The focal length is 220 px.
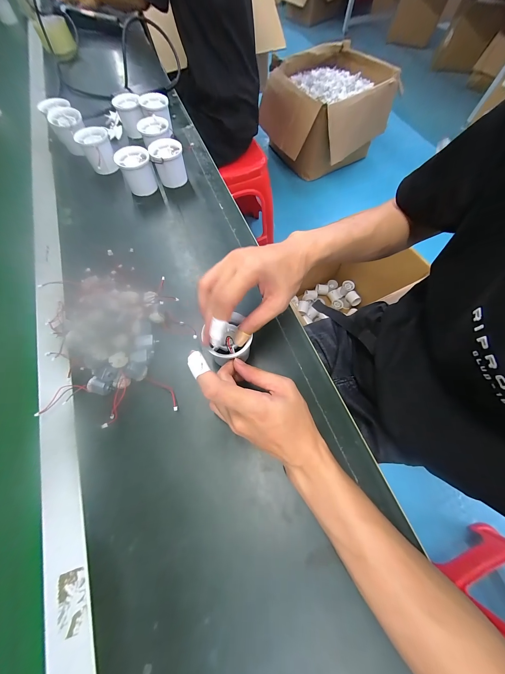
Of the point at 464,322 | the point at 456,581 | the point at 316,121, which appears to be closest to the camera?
the point at 464,322

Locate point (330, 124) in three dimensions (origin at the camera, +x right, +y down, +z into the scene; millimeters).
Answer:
(423, -1155, 1213)

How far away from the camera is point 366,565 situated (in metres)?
0.179

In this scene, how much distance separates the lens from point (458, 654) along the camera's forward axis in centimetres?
15.1

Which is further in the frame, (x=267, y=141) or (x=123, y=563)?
(x=267, y=141)

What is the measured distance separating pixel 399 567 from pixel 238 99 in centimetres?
110.6

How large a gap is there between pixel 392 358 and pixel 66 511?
0.459 m

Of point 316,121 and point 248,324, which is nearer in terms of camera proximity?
point 248,324

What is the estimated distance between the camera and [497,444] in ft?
0.717

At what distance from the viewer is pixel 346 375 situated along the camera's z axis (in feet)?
1.414

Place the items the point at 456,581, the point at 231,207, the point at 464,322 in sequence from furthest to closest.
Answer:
the point at 456,581
the point at 231,207
the point at 464,322

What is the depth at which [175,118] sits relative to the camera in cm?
52.1

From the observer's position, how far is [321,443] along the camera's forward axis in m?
0.215

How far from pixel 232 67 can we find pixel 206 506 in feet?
3.458

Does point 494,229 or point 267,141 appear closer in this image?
point 494,229

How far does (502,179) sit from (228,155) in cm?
90.6

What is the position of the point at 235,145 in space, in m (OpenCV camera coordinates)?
(-0.064, -0.704, 0.821)

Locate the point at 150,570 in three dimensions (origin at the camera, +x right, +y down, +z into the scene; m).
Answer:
(-0.096, 0.221, 0.211)

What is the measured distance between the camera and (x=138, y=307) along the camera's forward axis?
29.6cm

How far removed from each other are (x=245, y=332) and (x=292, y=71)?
2.069 metres

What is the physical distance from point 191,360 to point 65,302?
0.211m

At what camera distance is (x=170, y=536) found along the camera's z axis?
0.726 ft

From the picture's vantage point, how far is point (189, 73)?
2.786 ft
